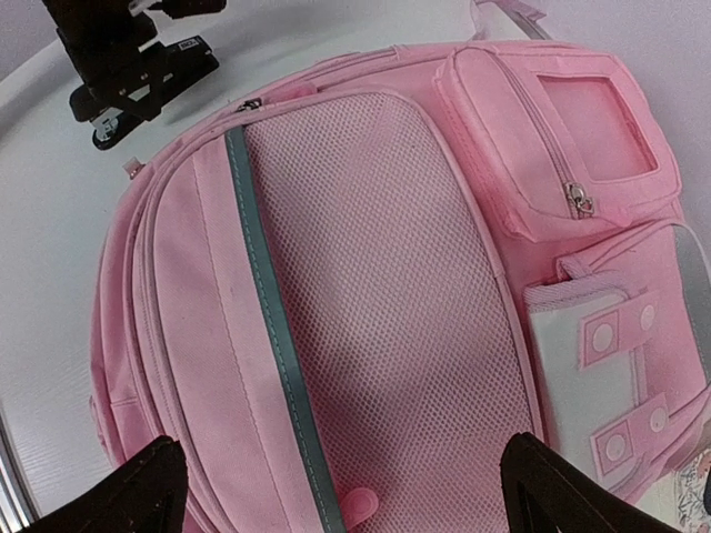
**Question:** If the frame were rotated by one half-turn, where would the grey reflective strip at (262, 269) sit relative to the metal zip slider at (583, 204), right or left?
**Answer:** Right.

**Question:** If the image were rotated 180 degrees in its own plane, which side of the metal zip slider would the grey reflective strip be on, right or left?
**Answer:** Right.

